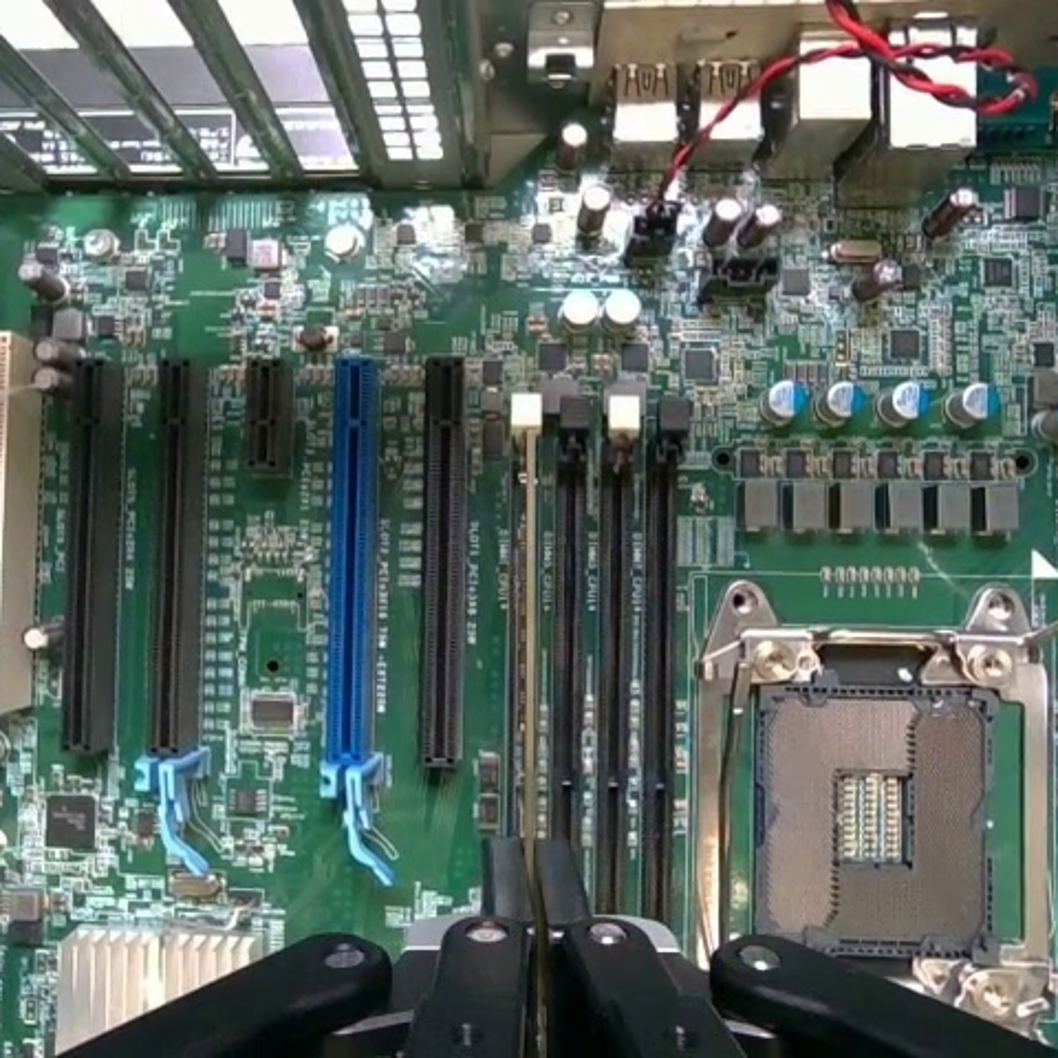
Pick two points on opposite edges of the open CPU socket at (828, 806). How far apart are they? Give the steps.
True size ≈ 7.5 cm
Endpoints: (702, 805), (1043, 808)
Size in pixels = √((1043 - 702)² + (808 - 805)²) = 341 px
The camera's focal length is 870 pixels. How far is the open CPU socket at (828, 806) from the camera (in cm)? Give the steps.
Distance from the camera = focal length × true size / size in pixels = 870 × 7.5 / 341 = 19.1 cm
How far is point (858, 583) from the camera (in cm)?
19.5
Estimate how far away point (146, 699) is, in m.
0.203
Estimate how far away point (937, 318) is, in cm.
19.7
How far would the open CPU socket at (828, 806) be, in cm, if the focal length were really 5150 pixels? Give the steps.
Distance from the camera = focal length × true size / size in pixels = 5150 × 7.5 / 341 = 113.3 cm
